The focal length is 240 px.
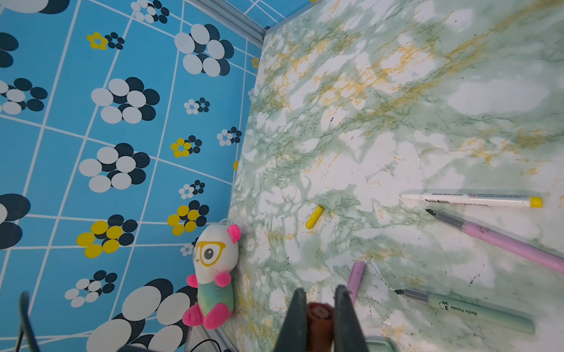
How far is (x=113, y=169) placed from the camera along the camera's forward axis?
0.556m

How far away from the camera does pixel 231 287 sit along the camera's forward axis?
537 mm

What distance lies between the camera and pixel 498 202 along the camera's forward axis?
0.662 ft

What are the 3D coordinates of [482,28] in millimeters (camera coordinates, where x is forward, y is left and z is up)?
(239, -228, 156)

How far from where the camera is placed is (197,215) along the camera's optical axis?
67.2cm

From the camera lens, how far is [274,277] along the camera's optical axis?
449mm

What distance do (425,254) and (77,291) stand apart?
658mm

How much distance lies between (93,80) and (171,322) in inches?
22.00

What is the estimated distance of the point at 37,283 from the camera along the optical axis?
51.2 cm

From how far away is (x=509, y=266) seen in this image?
19.5 cm

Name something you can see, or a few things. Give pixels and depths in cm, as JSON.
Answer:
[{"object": "short brown plastic cap", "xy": [318, 320], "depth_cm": 7.7}]

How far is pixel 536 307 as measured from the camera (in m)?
0.178

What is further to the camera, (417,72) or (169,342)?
(169,342)

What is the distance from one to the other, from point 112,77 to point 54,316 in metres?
0.455

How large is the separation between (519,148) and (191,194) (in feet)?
2.131

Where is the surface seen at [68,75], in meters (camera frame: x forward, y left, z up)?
(0.497, 0.402, 0.179)

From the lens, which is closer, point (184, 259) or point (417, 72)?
point (417, 72)

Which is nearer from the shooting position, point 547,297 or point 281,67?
point 547,297
